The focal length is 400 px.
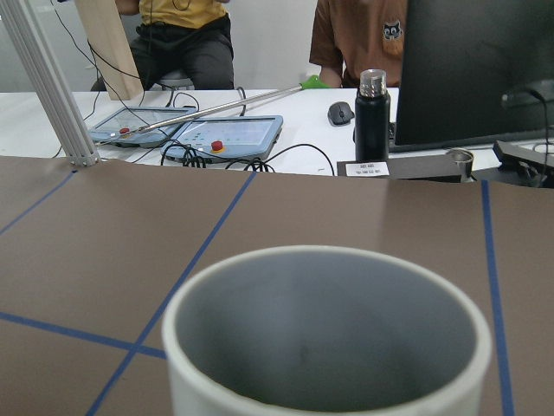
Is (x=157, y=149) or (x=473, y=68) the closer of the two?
(x=473, y=68)

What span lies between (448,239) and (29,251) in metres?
0.657

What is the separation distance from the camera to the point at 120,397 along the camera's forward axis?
1.414ft

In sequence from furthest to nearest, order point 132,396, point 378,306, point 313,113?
point 313,113
point 132,396
point 378,306

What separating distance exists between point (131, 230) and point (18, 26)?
41.4 cm

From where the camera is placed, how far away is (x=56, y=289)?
1.906ft

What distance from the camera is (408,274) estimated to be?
0.428 feet

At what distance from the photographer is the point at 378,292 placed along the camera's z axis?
137 mm

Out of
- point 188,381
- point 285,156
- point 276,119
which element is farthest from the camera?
point 276,119

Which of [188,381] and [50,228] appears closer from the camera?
[188,381]

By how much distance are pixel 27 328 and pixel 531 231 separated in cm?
69.0

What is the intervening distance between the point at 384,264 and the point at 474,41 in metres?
0.605

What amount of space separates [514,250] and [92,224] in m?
0.662

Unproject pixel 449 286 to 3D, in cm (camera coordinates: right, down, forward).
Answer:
(5.2, 2.4, 12.2)

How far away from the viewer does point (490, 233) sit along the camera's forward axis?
1.831 feet

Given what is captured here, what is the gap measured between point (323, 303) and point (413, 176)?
2.165 ft

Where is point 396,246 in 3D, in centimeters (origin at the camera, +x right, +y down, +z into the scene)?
(16.6, 5.6, 56.0)

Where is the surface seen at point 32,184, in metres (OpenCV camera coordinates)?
(-0.523, -0.048, 0.851)

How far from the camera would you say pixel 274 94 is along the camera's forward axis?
134.4 centimetres

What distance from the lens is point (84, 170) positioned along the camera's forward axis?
86.9cm

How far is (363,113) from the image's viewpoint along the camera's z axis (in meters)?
0.799

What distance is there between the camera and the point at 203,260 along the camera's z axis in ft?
1.939
